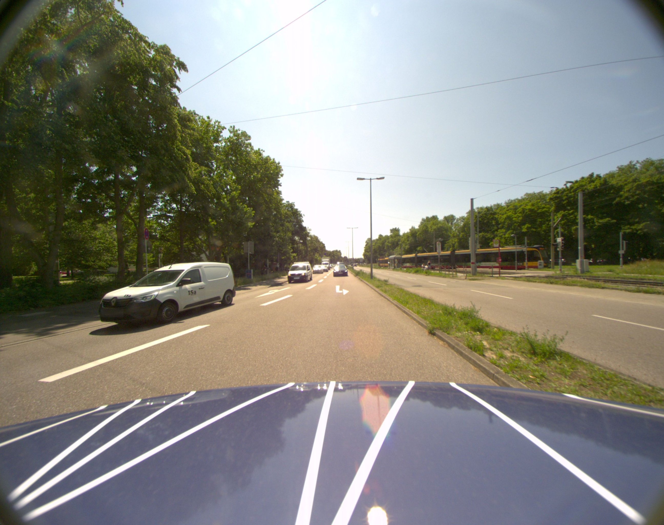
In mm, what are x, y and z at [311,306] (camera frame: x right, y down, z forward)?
(-841, 1630, 9079)

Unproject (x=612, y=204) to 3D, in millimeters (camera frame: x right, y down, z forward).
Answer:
(44809, -9635, 37372)

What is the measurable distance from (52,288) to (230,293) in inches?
349

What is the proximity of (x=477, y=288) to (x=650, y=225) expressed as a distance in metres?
45.9

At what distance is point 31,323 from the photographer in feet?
24.6

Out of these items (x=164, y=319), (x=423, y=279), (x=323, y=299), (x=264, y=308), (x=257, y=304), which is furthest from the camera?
(x=423, y=279)

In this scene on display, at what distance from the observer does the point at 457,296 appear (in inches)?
438

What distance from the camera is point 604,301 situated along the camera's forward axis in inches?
374

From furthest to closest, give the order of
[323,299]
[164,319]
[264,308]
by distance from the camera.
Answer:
[323,299] > [264,308] > [164,319]

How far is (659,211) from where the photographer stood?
110 feet

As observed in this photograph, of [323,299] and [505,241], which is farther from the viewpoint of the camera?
[505,241]

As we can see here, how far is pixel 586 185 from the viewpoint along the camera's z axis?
41309 mm

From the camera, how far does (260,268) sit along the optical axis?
3883 centimetres

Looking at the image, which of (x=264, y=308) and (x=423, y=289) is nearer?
(x=264, y=308)

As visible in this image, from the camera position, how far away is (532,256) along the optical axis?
31.6 meters

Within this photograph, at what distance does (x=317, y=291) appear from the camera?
14.5 m

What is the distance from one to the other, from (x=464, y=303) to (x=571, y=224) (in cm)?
5180

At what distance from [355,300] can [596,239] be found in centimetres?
5082

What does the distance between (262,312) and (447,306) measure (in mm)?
6723

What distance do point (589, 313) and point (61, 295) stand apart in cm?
2019

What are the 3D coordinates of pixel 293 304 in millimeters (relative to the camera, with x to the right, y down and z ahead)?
(-1679, 1670, 9978)

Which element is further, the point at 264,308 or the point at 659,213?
the point at 659,213

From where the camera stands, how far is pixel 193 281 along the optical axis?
31.8 ft
